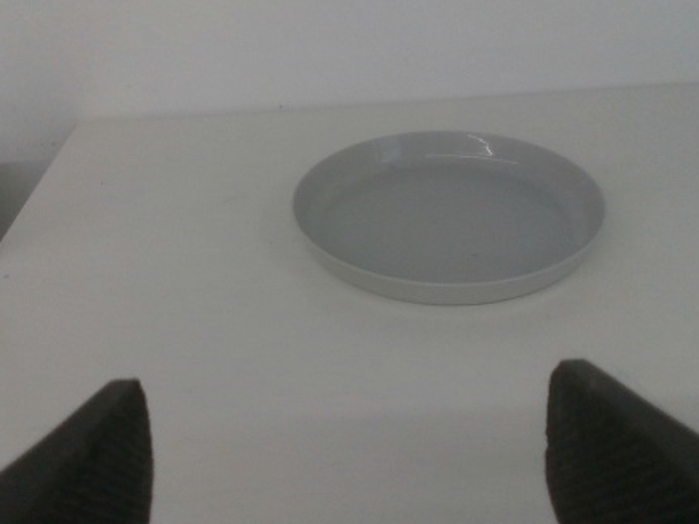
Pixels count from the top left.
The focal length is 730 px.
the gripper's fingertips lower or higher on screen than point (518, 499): higher
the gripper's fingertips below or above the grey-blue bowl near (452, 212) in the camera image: below
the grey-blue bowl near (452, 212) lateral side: right
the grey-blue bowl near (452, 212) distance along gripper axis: 34.1 centimetres
